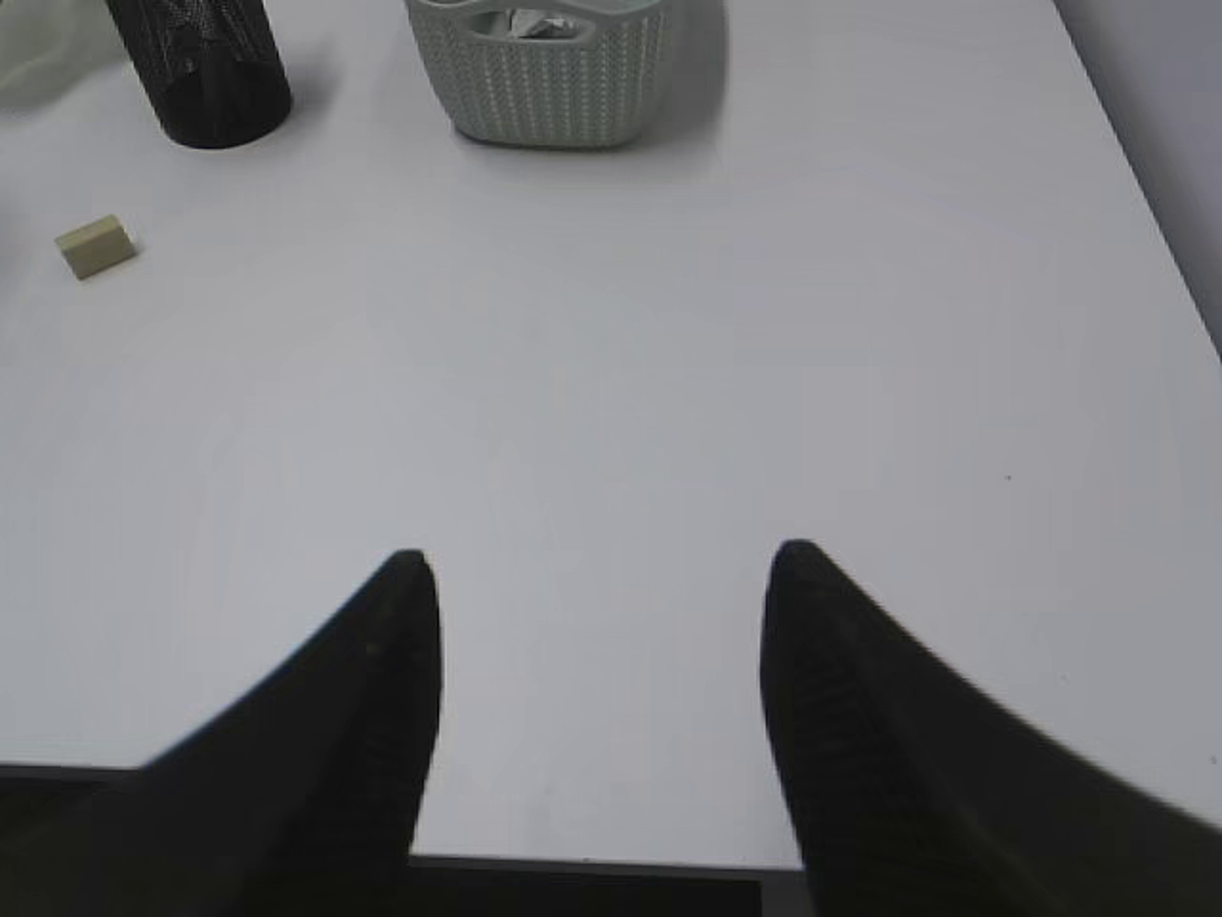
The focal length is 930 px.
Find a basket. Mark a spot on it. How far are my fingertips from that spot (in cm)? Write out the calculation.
Where the fingertips would meet: at (606, 620), depth ≈ 12.1 cm
Basket: at (587, 90), depth ≈ 49.2 cm
Ahead = object depth − fingertip depth = 49.2 − 12.1 = 37.1 cm
Right of the fingertips ≈ -1.4 cm
Down from the fingertips ≈ -20.0 cm
Distance = √(ahead² + right² + down²) = √(37.1² + (-1.4)² + (-20.0)²) = 42.2 cm
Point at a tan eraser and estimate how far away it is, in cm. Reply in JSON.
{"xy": [96, 247], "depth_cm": 47.0}
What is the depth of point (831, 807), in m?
0.095
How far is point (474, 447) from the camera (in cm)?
40.1
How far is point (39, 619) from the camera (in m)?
0.356
